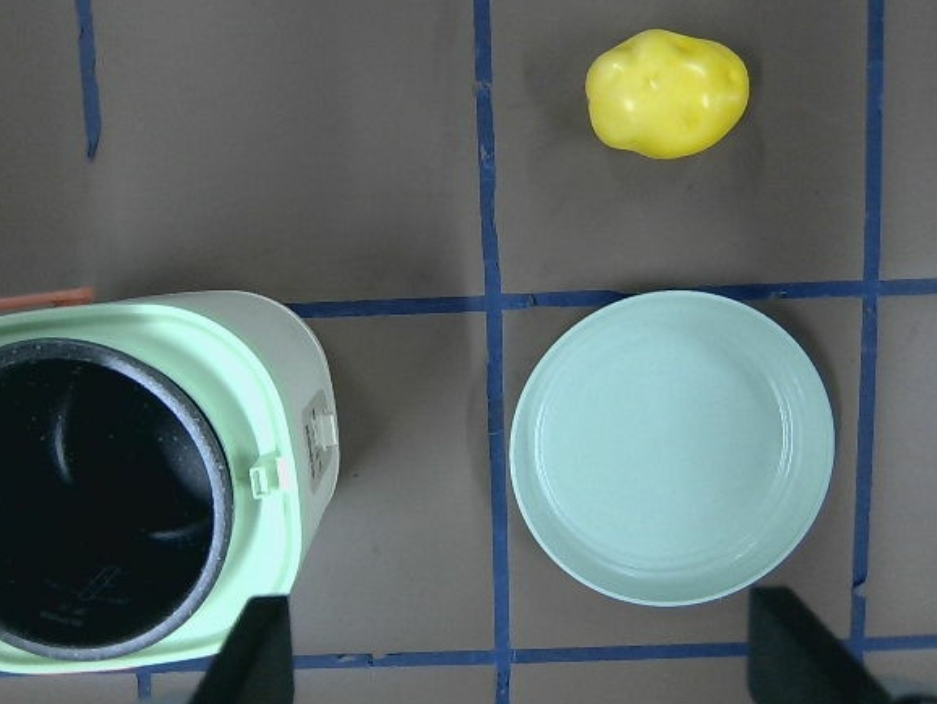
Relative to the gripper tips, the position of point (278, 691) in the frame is lower.
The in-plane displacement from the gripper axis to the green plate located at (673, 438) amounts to 12.5 cm to the right and 3.9 cm down.
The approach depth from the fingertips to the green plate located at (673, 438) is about 32.1 cm.
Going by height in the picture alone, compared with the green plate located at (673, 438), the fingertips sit lower.
